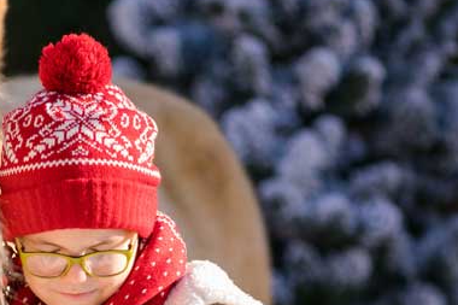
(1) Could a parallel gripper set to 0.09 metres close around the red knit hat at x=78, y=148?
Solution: no
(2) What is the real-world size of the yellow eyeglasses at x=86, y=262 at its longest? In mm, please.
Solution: 123 millimetres
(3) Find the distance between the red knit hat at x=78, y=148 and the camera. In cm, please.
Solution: 186.5 centimetres
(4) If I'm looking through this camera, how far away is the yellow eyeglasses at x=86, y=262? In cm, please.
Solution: 188.8 centimetres
